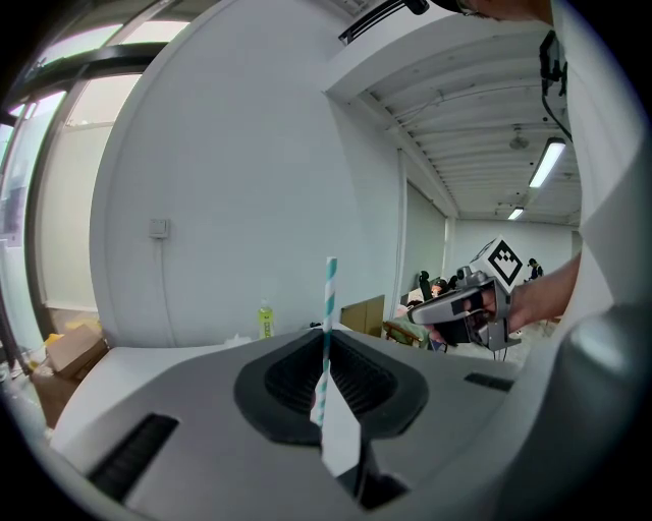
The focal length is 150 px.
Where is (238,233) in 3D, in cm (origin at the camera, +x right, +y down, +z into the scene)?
(-39.0, -11.6, 63.6)

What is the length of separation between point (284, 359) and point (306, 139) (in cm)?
105.5

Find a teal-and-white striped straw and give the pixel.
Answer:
(328,296)

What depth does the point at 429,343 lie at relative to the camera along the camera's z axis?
0.99m

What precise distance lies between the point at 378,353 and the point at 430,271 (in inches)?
154.90

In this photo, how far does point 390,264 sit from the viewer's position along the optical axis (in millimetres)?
1520

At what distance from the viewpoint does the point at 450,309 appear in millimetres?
169

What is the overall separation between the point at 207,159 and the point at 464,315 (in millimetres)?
924

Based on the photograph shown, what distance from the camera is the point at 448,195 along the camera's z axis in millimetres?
2948

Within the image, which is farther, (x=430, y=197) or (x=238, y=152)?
(x=430, y=197)

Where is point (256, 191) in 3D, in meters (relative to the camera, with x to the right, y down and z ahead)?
(-0.328, -0.321, 0.661)

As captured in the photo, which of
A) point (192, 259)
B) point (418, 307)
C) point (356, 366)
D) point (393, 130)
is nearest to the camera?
point (356, 366)

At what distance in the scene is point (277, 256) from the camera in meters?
0.77

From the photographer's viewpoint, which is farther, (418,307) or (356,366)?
(418,307)

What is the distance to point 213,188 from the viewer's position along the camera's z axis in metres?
0.54

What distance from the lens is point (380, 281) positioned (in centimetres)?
141.9

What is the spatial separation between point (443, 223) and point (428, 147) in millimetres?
3175

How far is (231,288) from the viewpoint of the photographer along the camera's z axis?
0.64 m
